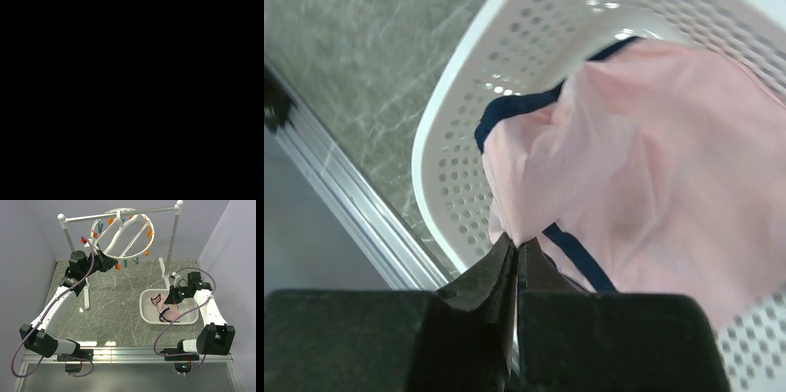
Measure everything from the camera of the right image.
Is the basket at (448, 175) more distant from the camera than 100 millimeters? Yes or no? yes
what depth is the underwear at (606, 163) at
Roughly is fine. approx. 183 millimeters
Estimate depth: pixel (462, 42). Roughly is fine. approx. 209 millimeters
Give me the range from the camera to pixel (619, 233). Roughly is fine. approx. 253 millimeters
